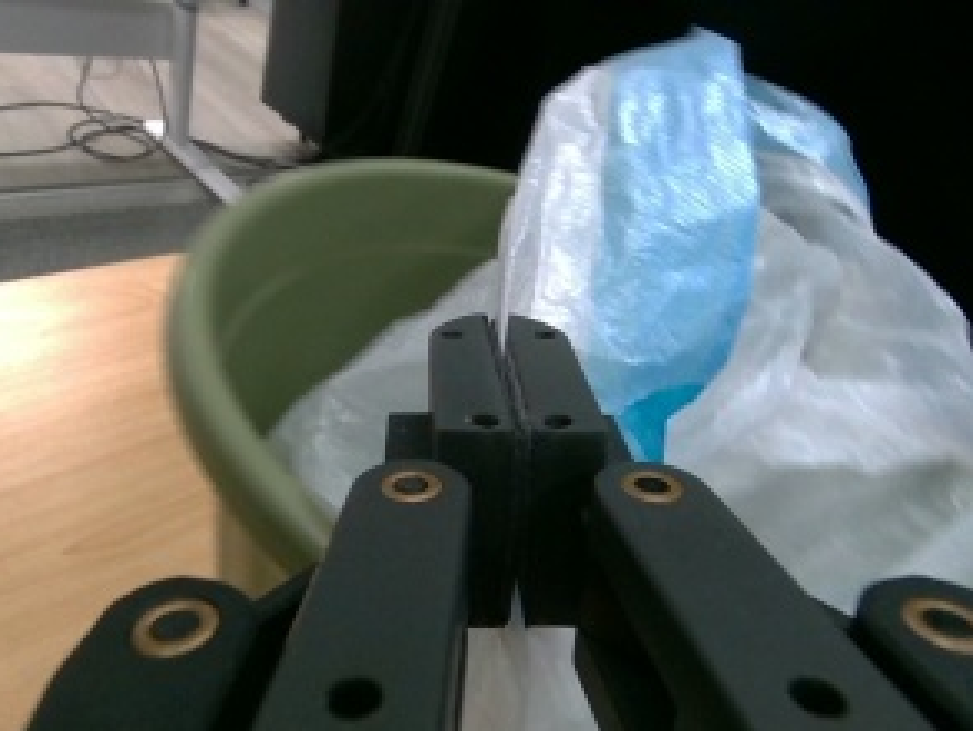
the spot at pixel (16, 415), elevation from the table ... 0.0 inches
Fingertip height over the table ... 9.1 inches
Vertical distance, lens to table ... 11.4 inches
